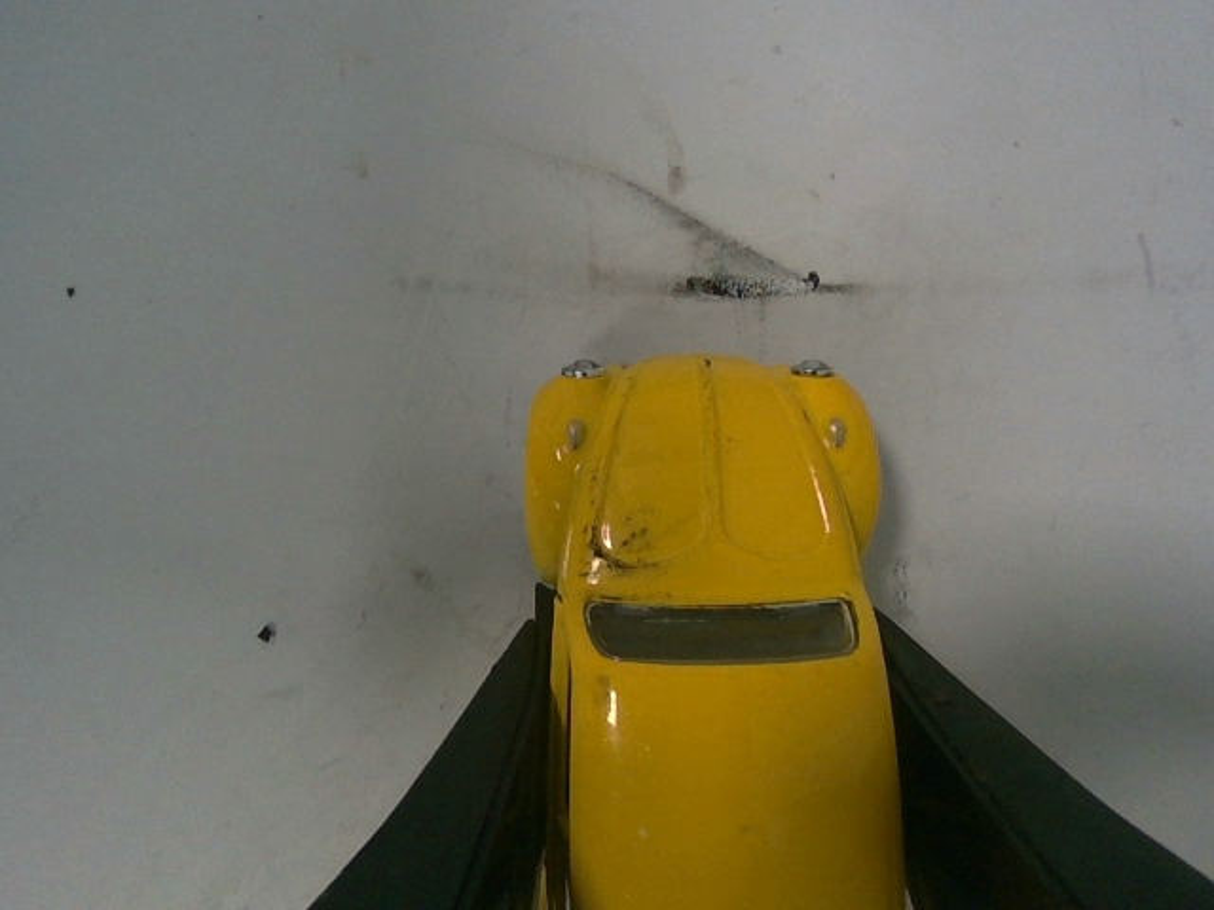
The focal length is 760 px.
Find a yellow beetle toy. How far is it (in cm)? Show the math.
Position in the image: (714, 628)
Opposite edges: (553, 640), (877, 629)
Span in the image = √((877 − 553)² + (640 − 629)²) = 324 px
True span ≈ 3.6 cm
Depth = focal length × true span / span in the image = 760 × 3.6 / 324 = 8.4 cm
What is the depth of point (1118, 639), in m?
0.119
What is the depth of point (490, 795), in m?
0.069
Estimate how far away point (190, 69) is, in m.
0.126
